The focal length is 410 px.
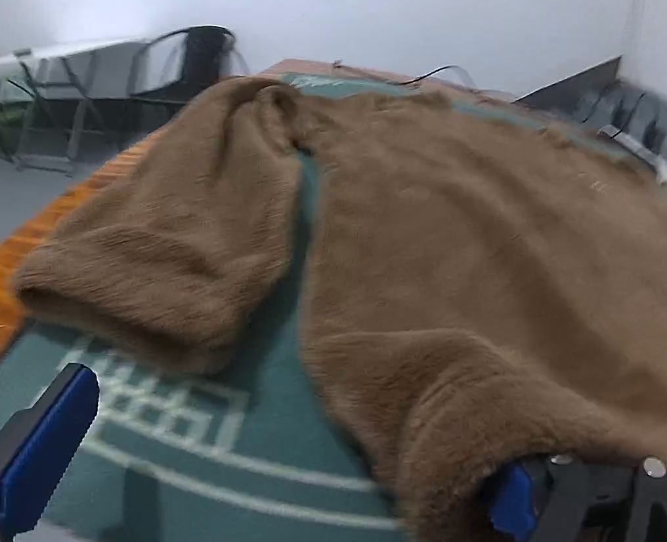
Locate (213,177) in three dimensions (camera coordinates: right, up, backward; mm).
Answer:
(-74, 58, -239)

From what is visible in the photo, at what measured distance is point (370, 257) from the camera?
0.705 feet

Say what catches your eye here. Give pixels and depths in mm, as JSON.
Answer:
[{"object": "folding table", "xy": [62, 59], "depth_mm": 1484}, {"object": "brown fleece sweater", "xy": [502, 229], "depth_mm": 266}, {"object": "green mat", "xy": [207, 433], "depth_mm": 131}]

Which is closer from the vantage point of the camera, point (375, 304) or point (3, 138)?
point (375, 304)

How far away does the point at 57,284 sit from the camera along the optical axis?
130 millimetres

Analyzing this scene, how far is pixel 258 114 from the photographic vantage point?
338 mm

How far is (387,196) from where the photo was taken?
27.9cm

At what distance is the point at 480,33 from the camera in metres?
1.821

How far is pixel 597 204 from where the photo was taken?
0.357 metres

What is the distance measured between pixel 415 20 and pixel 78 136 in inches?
77.35

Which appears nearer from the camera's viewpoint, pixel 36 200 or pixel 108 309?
pixel 108 309

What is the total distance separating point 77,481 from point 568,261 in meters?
0.297

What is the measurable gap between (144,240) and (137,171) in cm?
8.9

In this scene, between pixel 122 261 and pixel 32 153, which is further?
pixel 32 153

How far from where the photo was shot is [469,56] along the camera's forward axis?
1.909 metres

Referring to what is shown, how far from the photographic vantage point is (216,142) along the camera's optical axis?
0.270 meters

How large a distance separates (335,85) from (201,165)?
0.476m

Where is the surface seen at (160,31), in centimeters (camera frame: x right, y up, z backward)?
(-96.3, 140.6, -189.7)
